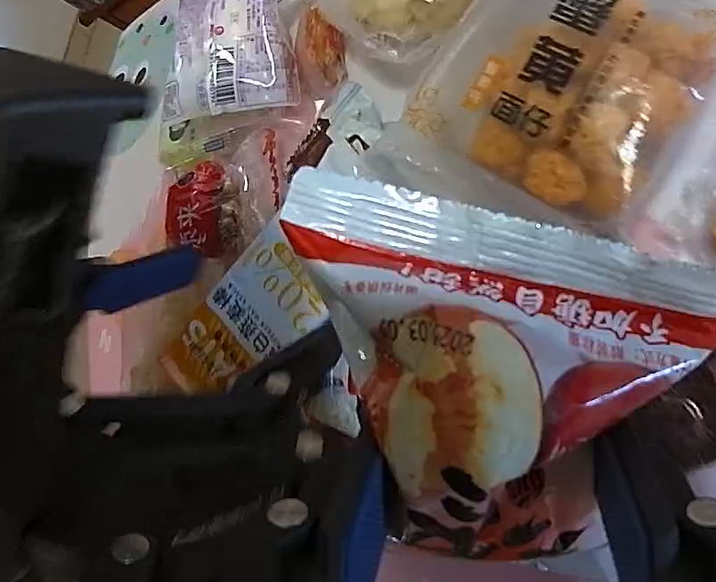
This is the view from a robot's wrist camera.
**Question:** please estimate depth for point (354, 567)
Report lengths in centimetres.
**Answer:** 7.6 centimetres

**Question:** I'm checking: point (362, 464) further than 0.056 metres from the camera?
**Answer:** yes

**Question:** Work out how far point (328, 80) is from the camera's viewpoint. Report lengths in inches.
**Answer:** 9.4 inches

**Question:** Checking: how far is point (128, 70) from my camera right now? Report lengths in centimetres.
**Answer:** 36.8 centimetres

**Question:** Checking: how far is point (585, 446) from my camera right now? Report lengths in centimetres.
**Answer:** 9.3 centimetres

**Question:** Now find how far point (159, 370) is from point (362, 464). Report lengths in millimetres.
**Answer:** 160 millimetres

